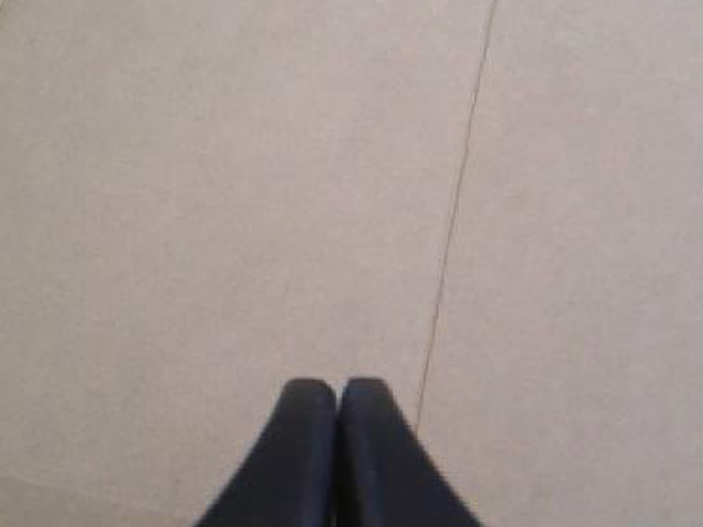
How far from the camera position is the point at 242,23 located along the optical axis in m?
0.359

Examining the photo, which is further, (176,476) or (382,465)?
(176,476)

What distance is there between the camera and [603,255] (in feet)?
1.065

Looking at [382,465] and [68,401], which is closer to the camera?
[382,465]

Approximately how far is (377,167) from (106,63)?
0.371 feet

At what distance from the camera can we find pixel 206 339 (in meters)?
0.317

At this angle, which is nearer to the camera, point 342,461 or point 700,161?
point 342,461

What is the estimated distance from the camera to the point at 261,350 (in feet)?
1.035

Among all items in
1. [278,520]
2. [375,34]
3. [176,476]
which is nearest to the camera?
[278,520]

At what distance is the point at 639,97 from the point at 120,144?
19.3cm

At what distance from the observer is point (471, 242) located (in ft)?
1.075

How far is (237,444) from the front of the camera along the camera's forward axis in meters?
0.305

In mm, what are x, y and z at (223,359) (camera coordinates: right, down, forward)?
(-43, 32, 315)

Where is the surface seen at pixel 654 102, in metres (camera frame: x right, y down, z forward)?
(0.111, -0.059, 0.344)

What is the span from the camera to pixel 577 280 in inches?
12.68

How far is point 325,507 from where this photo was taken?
95mm

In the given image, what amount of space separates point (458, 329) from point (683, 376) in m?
0.073

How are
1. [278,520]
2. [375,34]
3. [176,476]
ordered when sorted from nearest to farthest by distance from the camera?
[278,520], [176,476], [375,34]

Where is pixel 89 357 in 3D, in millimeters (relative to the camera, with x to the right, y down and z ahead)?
(-88, 32, 315)

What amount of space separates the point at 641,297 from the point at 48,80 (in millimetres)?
230

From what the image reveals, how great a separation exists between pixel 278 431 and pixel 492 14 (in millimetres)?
287

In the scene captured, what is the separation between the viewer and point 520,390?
12.21 inches
